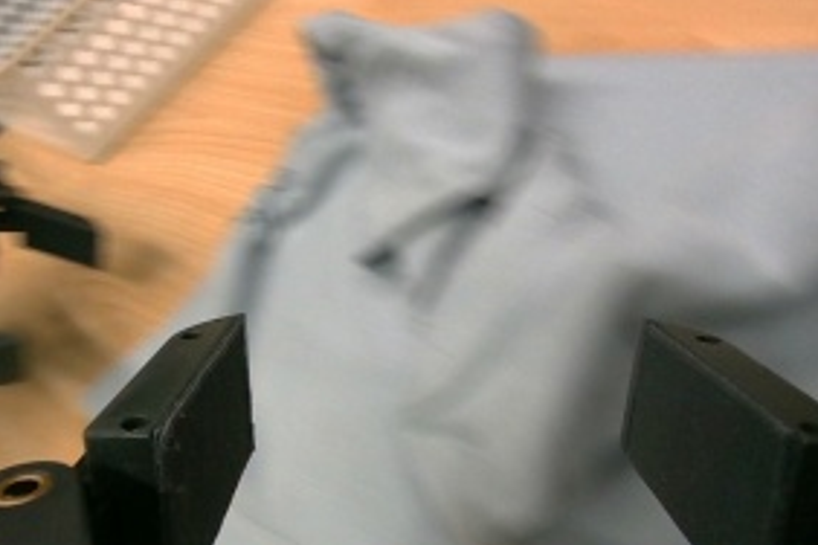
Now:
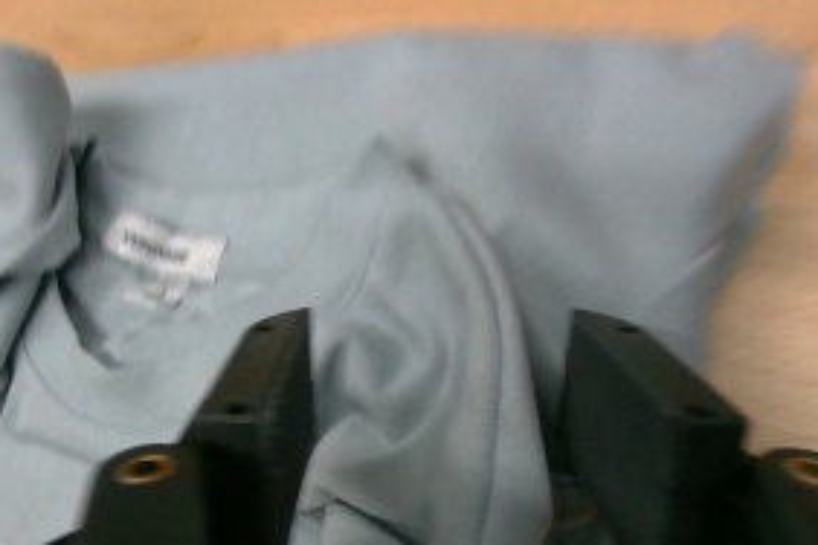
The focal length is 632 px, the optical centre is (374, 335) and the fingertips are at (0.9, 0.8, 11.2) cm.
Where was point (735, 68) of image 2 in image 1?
out of view
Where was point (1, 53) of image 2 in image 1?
[509, 17]
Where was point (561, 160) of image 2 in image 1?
out of view
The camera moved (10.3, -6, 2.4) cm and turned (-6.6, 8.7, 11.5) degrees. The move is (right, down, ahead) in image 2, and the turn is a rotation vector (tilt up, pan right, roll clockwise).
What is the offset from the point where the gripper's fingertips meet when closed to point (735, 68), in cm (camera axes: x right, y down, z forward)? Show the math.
Same point in image 1: out of view, so can't triangulate
Depth by eye ~ 13.6 cm
Right of the camera = (x - centre x) * depth / focal length = (735 - 374) * 13.6 / 632 = 7.8 cm
Down from the camera = (y - centre y) * depth / focal length = (68 - 335) * 13.6 / 632 = -5.7 cm
Offset = (right, down, depth) - fingertips = (7.8, -5.7, 13.6) - (0.9, 0.8, 11.2) = (6.9, -6.5, 2.4) cm
Is that point where the fingertips would close? no
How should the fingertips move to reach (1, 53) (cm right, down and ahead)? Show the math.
Same point in image 1: (509, 17)
Lens distortion: small
Without the rotation = (509, 17) rotated by (6.6, -8.7, -11.5) degrees = (341, -87)
Shift in x = 341 - 1 = 340 px
Pixels from centre = 341 - 374 = -33 px
Depth = (focal length * move right - pixels from centre * move ahead) / shift = (632 * 10.3 - (-33) * 2.4) / 340 = (6509.6 - (-79.2)) / 340 = 6588.8 / 340 = 19.4 cm
Right of the camera ~ -11.6 cm
Down from the camera ~ -8.8 cm
Offset = (right, down, depth) - fingertips = (-11.6, -8.8, 19.4) - (0.9, 0.8, 11.2) = (-12.5, -9.6, 8.2) cm
Is that point where the fingertips would close? no
